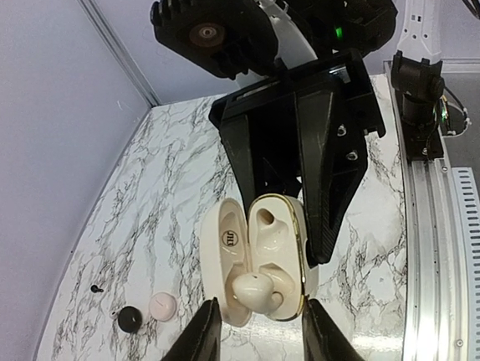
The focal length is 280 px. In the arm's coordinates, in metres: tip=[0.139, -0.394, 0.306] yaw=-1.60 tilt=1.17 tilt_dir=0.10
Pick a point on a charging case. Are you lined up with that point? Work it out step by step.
Charging case: pixel (267, 245)
Going straight down, the gripper lands at: (265, 315)
Error right in the image ≈ 0.002 m
Error up in the image ≈ 0.029 m
Image right, in the arm's axes = (cos(yaw), sin(yaw)) = (cos(-1.60), sin(-1.60)) = (-0.029, -1.000)
Image up, in the arm's axes = (-sin(yaw), cos(yaw)) = (1.000, -0.029)
Move = error right × image right + error up × image up = 0.002 × (-0.029, -1.000) + 0.029 × (1.000, -0.029) = (0.029, -0.003) m
Target = tip + move = (0.139, -0.394) + (0.029, -0.003) = (0.168, -0.397) m
Length of the move = √(0.029² + (-0.003)²) = 0.029 m
Lined up (within 0.02 m)? 0.029 ≥ 0.02, so no
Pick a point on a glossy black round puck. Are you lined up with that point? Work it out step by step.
Glossy black round puck: pixel (130, 317)
Going straight down, the gripper lands at: (265, 315)
Error right in the image ≈ -0.329 m
Error up in the image ≈ 0.053 m
Image right, in the arm's axes = (cos(yaw), sin(yaw)) = (cos(-1.60), sin(-1.60)) = (-0.029, -1.000)
Image up, in the arm's axes = (-sin(yaw), cos(yaw)) = (1.000, -0.029)
Move = error right × image right + error up × image up = -0.329 × (-0.029, -1.000) + 0.053 × (1.000, -0.029) = (0.063, 0.327) m
Target = tip + move = (0.139, -0.394) + (0.063, 0.327) = (0.202, -0.067) m
Length of the move = √(0.063² + 0.327²) = 0.333 m
Lined up (within 0.02 m)? 0.333 ≥ 0.02, so no
